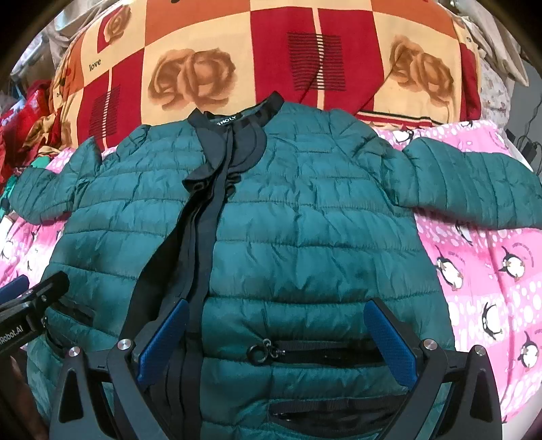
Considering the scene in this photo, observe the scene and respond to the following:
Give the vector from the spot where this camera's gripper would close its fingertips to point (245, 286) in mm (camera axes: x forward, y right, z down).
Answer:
(17, -21, -1)

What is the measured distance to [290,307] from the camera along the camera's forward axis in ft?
0.456

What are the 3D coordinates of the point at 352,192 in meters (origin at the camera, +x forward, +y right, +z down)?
(0.214, 0.088, -0.049)

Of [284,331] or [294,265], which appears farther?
[294,265]

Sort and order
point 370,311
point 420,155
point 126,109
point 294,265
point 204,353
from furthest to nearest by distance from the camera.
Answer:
point 126,109 > point 420,155 > point 294,265 > point 204,353 > point 370,311

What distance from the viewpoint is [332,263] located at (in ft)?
0.526

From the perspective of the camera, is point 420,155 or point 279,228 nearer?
point 279,228

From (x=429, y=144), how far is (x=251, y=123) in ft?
0.938

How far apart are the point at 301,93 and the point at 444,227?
1.115 feet

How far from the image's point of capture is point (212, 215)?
0.614 ft

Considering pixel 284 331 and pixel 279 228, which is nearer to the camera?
pixel 284 331

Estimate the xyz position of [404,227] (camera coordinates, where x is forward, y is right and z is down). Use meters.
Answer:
(0.184, 0.136, -0.010)

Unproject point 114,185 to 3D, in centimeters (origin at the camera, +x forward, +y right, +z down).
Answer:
(22.6, -22.3, -7.3)

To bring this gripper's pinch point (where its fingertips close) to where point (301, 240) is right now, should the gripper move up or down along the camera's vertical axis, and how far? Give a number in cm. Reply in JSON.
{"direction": "up", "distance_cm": 3.4}

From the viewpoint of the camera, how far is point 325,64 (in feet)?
0.984

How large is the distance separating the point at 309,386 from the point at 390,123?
0.454m

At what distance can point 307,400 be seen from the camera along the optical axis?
10.3 cm

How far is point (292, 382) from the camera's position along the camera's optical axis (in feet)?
0.362

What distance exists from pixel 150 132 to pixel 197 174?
0.219m

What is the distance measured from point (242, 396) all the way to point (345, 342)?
3.07 inches

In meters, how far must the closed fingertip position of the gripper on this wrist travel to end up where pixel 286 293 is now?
0.018

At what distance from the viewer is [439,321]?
4.93 inches

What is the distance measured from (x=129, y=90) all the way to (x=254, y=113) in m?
0.356

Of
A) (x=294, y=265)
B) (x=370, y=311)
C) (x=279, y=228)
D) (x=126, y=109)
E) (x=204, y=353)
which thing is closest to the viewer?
(x=370, y=311)

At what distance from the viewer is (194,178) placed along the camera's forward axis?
0.214 meters

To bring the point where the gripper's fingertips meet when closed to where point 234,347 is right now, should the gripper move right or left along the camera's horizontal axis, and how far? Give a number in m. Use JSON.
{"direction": "left", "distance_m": 0.026}

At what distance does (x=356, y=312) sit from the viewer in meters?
0.137
